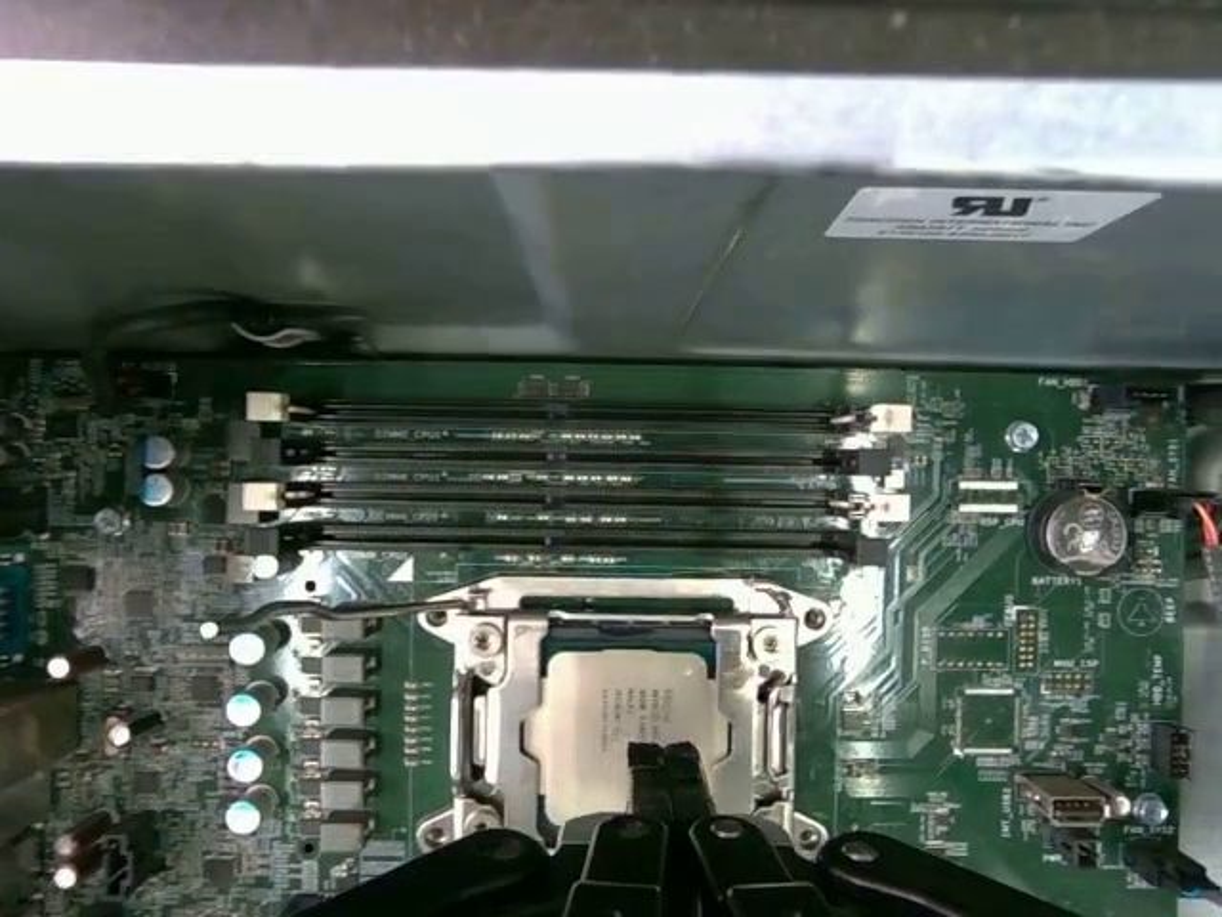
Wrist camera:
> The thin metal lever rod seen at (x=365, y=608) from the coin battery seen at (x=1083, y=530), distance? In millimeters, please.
178 mm
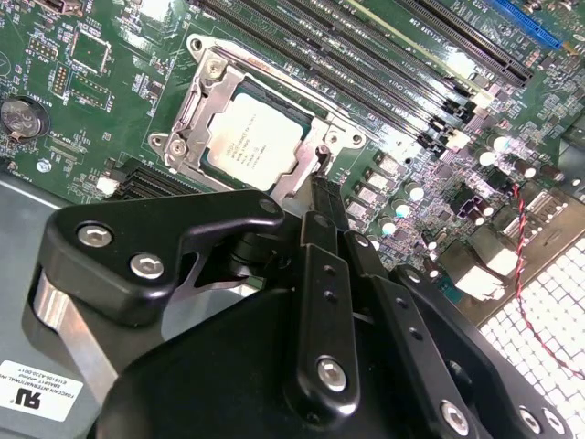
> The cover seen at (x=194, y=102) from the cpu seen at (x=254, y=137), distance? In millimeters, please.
35 mm
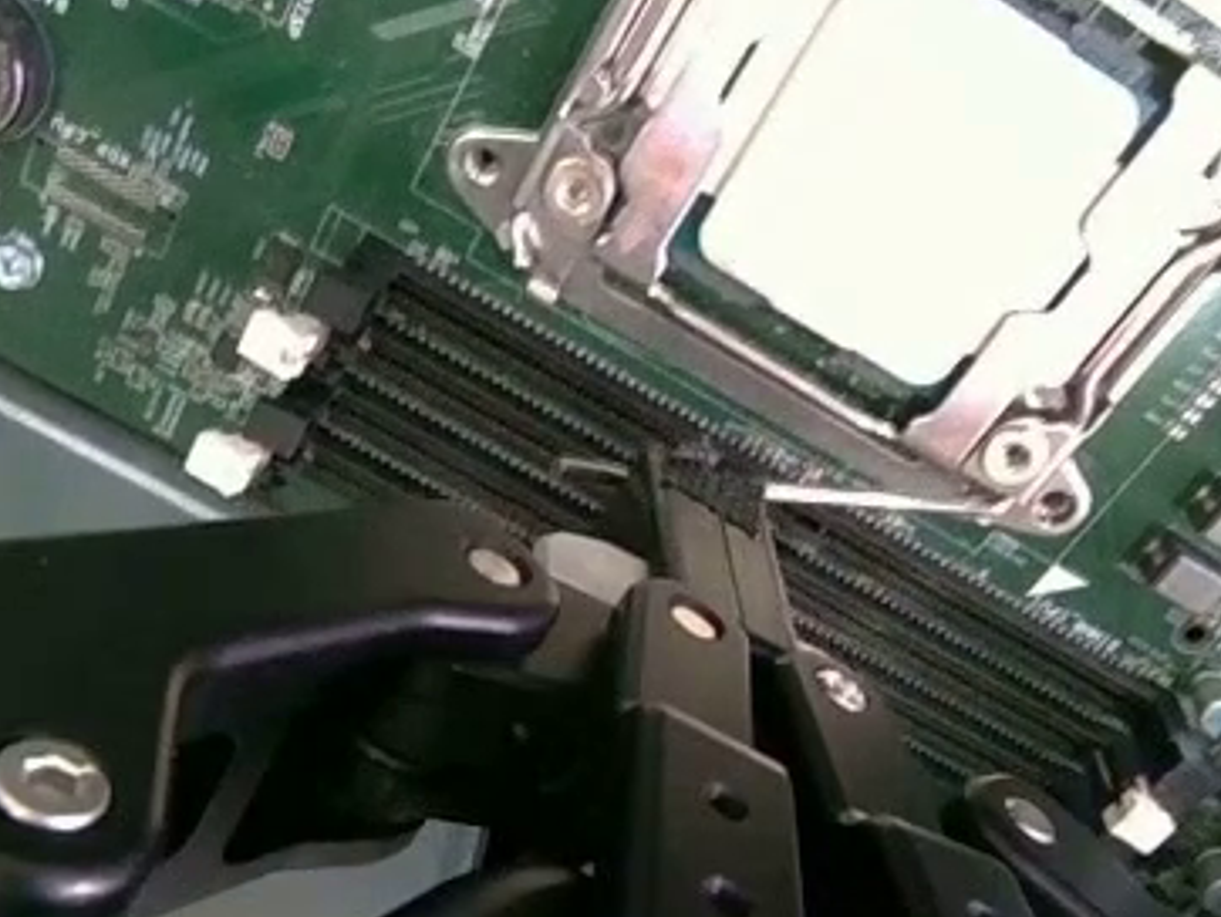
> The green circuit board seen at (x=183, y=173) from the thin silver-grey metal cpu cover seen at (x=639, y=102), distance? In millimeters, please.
63 mm
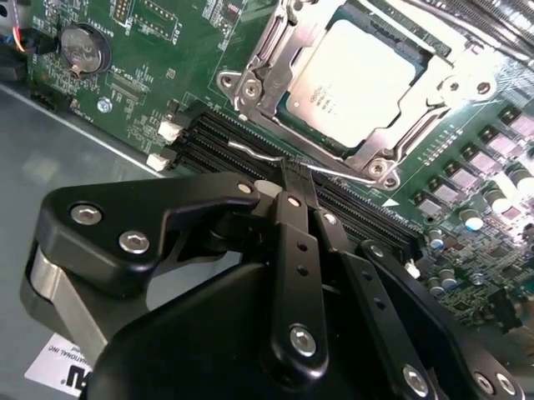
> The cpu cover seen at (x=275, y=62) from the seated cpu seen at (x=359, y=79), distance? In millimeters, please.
35 mm
